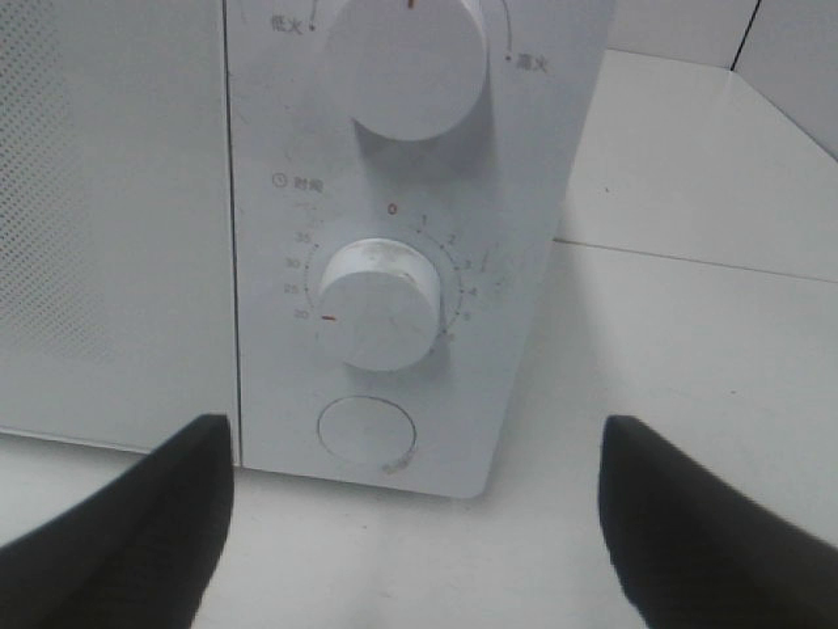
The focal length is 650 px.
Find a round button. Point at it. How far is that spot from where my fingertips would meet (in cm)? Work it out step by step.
Where the fingertips would meet: pixel (420, 459), depth ≈ 12.0 cm
Round button: pixel (368, 434), depth ≈ 23.9 cm
Forward = object depth - fingertip depth = 23.9 - 12.0 = 11.9 cm
Right of the fingertips ≈ -1.9 cm
Down from the fingertips ≈ 2.2 cm
Total distance = √(forward² + right² + down²) = √(11.9² + (-1.9)² + 2.2²) = 12.2 cm
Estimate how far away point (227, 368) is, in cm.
22.7
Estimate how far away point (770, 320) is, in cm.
43.2
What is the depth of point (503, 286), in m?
0.200
